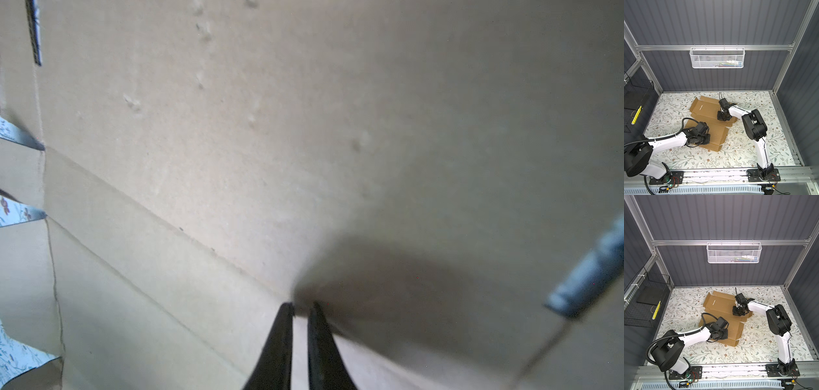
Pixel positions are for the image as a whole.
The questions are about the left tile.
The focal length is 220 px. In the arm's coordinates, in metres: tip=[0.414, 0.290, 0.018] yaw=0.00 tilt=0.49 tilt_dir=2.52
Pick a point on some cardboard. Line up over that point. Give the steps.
Cardboard: pixel (270, 135)
Going straight down, the gripper lands at: (300, 310)
Error right in the image ~ -0.012 m
Error up in the image ~ 0.071 m
Image right, in the arm's axes = (cos(yaw), sin(yaw)) = (cos(0.00), sin(0.00)) = (1.000, 0.000)
Image up, in the arm's axes = (-sin(yaw), cos(yaw)) = (0.000, 1.000)
Move = error right * image right + error up * image up = -0.012 * (1.000, 0.000) + 0.071 * (0.000, 1.000) = (-0.012, 0.071) m
Target = tip + move = (0.414, 0.290) + (-0.012, 0.071) = (0.402, 0.361) m
Distance to move = sqrt((-0.012)**2 + 0.071**2) = 0.072 m
Already lined up (within 0.02 m)? 0.072 >= 0.02, so no
